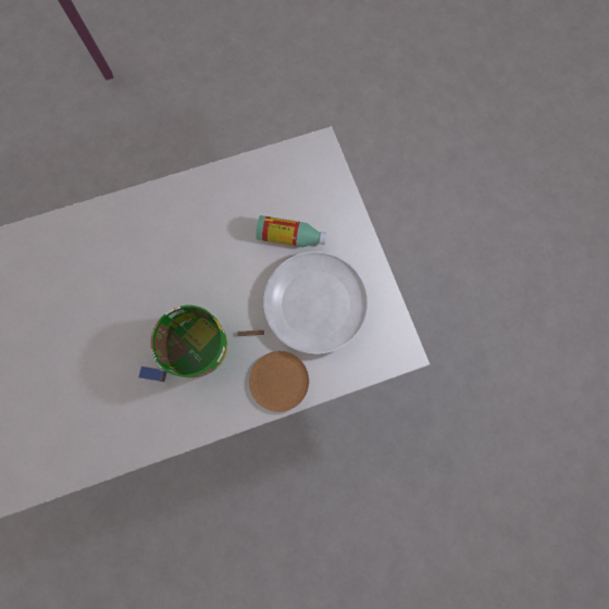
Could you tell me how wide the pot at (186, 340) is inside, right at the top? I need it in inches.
5.7

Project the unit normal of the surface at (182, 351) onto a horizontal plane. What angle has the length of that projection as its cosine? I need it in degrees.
90

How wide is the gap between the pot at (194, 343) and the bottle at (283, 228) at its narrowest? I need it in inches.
8.4

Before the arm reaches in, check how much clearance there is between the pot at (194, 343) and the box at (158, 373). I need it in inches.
0.5

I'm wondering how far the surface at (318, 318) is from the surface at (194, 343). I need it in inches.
11.6

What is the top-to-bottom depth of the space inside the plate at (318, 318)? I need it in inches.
1.1

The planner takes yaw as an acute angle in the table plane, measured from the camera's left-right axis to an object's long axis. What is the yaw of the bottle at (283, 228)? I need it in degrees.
10

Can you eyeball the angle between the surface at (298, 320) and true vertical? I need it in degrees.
90

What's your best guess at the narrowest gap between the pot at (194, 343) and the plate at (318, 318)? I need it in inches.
3.9

